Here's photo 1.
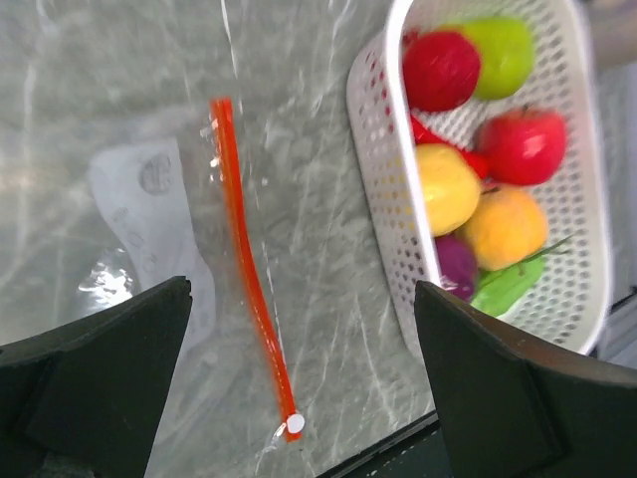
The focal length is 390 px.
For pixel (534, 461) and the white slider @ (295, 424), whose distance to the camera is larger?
the white slider @ (295, 424)
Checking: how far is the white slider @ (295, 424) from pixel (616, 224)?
approx. 0.564 m
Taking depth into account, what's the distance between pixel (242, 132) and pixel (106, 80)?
approx. 0.090 m
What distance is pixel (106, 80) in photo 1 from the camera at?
approx. 0.237 m
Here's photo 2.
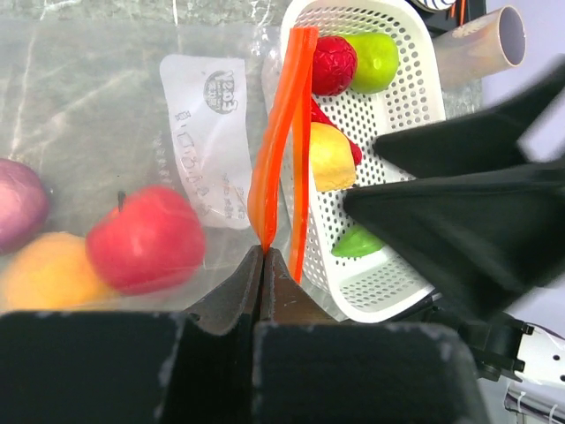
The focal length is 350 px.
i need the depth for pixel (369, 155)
approx. 0.489 m
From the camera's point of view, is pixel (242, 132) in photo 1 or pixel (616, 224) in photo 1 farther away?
pixel (616, 224) in photo 1
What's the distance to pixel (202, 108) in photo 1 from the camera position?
approx. 0.267 m
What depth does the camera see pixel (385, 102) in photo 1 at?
approx. 0.258 m
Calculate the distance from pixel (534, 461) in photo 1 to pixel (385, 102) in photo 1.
approx. 0.231 m
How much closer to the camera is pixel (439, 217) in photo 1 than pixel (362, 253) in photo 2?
0.147 m
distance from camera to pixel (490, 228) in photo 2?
approx. 0.133 m
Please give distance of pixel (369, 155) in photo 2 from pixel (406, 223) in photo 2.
approx. 0.361 m
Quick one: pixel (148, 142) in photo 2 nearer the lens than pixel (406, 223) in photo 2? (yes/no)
no
